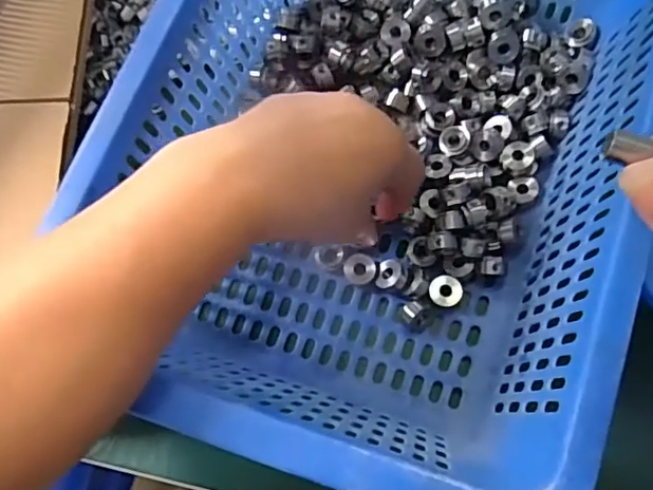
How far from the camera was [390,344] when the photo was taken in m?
0.366

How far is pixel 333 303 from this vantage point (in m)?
0.378

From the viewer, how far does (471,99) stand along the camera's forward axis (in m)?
0.397

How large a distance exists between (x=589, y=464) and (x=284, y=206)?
16.1cm

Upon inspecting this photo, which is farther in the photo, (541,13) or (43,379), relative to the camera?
(541,13)

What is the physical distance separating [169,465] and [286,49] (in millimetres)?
277

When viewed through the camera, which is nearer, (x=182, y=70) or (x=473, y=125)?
(x=182, y=70)

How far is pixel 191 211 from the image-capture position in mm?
229

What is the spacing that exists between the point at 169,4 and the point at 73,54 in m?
0.091

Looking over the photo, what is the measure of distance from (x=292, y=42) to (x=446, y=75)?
10.5 cm

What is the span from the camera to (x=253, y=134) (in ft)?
0.828

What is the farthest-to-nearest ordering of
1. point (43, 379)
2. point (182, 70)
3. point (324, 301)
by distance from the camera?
point (324, 301)
point (182, 70)
point (43, 379)

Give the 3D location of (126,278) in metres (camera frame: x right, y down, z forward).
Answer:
(-0.074, 0.013, 0.222)

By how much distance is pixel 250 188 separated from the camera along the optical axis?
0.786ft

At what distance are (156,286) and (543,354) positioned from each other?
0.186m

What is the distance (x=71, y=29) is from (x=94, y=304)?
24.2cm

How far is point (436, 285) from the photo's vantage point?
0.363 meters

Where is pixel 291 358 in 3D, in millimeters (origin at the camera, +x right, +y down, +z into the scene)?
(-21, 71, 365)

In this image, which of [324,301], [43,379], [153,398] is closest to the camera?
[43,379]

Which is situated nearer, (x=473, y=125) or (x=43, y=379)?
(x=43, y=379)

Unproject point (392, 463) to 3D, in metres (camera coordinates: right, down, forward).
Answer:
(0.028, 0.090, 0.239)

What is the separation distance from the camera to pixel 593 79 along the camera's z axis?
14.65 inches

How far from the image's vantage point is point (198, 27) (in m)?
0.343
